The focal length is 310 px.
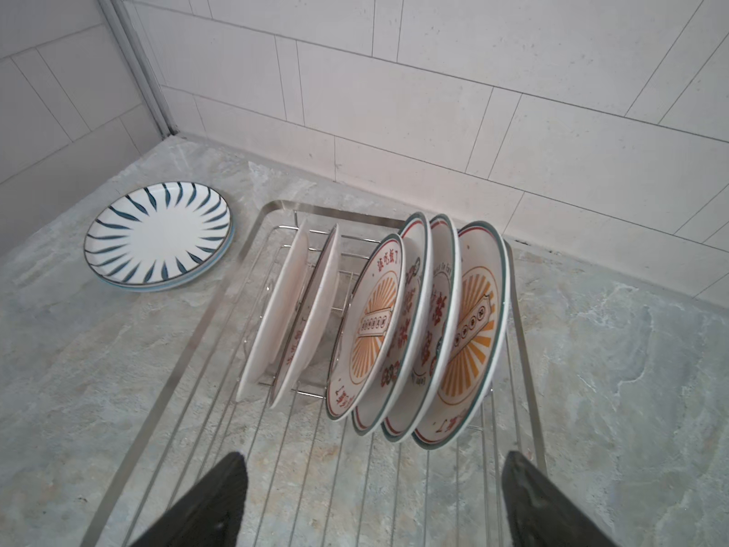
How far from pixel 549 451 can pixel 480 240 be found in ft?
0.82

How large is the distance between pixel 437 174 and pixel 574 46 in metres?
0.22

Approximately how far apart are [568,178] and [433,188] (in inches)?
7.98

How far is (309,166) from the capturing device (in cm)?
63.5

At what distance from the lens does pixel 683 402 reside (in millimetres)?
376

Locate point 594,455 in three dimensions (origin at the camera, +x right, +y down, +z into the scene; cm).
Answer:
(26.2, 19.4, 33.5)

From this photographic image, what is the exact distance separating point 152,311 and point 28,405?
5.93 inches

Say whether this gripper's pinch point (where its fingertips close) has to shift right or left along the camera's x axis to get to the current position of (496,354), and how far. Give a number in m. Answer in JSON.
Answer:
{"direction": "right", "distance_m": 0.087}

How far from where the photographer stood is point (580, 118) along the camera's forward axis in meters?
0.41

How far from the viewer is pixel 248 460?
1.041 ft

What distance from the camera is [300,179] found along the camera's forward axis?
0.60 meters

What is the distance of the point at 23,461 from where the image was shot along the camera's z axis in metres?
0.31

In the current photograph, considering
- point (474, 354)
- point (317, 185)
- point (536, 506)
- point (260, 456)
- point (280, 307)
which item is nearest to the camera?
point (536, 506)

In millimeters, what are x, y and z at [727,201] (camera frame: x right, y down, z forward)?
(467, -86, 401)

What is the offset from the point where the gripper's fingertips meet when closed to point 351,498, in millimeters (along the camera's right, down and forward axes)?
(-12, 159, 210)

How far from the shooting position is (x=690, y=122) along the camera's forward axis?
14.51 inches

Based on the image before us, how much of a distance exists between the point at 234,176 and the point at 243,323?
308 mm

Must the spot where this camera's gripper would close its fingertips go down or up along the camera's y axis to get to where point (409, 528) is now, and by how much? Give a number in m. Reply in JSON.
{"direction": "down", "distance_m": 0.180}

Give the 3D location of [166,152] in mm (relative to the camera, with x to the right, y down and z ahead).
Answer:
(-396, -225, 634)

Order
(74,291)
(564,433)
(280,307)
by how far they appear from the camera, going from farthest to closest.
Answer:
(74,291), (564,433), (280,307)

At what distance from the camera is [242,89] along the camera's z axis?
57.8 centimetres

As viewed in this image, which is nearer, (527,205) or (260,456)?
(260,456)

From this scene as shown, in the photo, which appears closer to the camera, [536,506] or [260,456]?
[536,506]

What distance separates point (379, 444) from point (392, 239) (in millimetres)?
211

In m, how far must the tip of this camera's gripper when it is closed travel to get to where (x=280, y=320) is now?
0.18

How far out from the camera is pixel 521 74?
1.325 feet

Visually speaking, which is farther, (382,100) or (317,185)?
(317,185)
